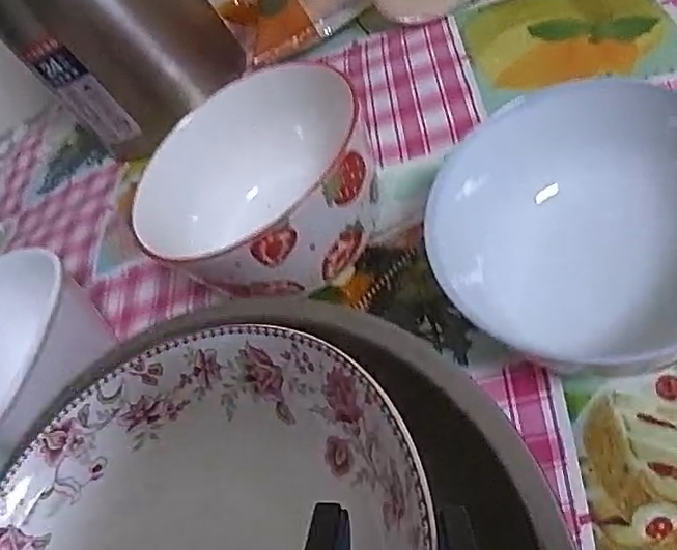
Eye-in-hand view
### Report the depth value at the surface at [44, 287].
320 millimeters

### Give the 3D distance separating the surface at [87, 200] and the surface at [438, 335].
304 millimeters

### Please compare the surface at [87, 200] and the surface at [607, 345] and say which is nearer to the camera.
the surface at [607, 345]

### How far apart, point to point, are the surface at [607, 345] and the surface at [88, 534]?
190 millimeters

